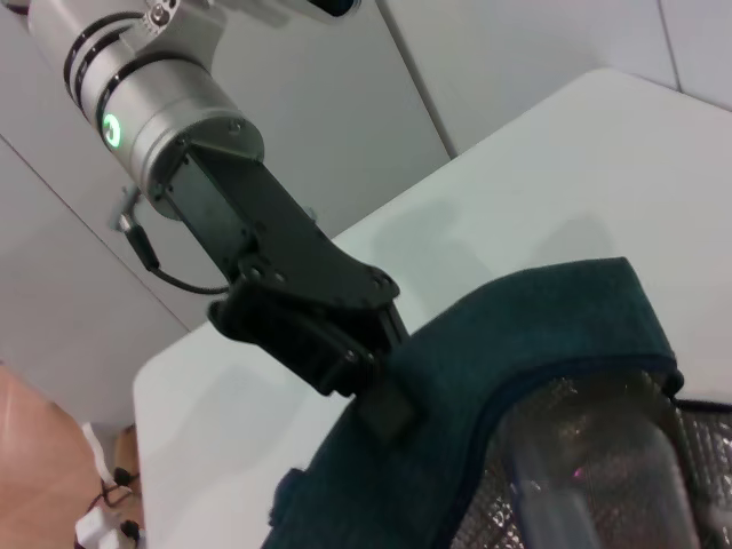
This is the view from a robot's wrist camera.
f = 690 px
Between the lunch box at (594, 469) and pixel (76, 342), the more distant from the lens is pixel (76, 342).
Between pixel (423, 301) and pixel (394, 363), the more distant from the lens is pixel (423, 301).
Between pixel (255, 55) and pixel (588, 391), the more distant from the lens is pixel (255, 55).
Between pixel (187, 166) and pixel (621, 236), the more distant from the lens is pixel (621, 236).
